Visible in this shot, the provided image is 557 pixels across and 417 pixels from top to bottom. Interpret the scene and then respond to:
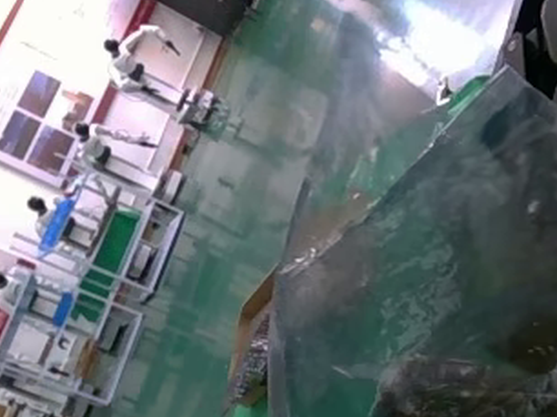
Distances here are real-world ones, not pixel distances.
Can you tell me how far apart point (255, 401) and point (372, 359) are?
2.508 feet

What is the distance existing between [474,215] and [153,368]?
5.06m

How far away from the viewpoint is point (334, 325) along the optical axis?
16.8 centimetres

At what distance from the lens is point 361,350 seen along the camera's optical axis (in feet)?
0.55

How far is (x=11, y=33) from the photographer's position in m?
7.38

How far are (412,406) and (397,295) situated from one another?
0.03 meters

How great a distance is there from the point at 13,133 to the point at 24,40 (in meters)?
0.98

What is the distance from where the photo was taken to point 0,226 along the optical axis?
6871 millimetres

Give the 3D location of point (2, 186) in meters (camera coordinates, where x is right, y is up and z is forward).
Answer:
(-2.721, 0.210, 7.007)

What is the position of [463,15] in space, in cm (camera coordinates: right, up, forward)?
(79.2, 82.0, 320.4)

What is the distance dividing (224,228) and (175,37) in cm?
335.5

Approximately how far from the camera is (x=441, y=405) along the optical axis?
0.17 m

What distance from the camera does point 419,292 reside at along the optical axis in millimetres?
177

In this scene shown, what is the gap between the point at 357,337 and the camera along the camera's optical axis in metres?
0.17

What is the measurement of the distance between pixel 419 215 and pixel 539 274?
0.04 meters

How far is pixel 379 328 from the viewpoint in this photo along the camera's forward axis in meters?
0.17

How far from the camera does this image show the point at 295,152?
4.46 m

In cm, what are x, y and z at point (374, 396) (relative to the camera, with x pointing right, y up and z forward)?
(2.2, -4.4, 16.5)
